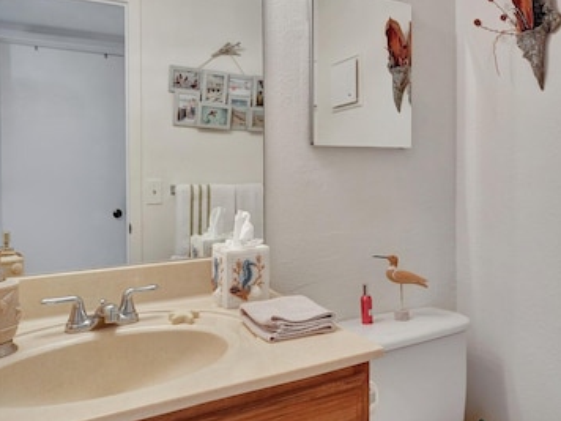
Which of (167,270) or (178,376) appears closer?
(178,376)

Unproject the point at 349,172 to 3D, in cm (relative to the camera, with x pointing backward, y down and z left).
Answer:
(-148, -13, -23)

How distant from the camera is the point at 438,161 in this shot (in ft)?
5.38

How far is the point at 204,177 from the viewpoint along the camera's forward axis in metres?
1.28

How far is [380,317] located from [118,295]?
0.83 metres

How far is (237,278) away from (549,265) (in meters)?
0.98

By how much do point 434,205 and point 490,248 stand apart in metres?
0.25

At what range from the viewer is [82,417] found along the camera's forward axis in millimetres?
688

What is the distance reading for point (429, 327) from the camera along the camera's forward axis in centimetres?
141

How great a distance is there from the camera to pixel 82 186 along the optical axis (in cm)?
117

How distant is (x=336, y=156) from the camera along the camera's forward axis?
4.75 feet

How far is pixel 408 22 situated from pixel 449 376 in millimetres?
1198

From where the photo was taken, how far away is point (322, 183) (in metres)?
1.43

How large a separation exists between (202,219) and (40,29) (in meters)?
0.62

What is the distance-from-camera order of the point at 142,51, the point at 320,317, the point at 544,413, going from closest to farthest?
the point at 320,317, the point at 142,51, the point at 544,413

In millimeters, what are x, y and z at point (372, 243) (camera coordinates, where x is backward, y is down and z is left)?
(-1538, 112, -325)

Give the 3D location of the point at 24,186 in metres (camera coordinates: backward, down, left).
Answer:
(-1.11, -0.06, 0.60)

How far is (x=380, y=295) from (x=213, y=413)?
915mm

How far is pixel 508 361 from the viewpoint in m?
1.52

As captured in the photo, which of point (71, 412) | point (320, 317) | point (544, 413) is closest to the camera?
point (71, 412)

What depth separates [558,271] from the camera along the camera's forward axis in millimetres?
1338

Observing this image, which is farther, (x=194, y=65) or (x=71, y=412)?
(x=194, y=65)

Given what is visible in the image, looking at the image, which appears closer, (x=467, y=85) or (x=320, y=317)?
(x=320, y=317)
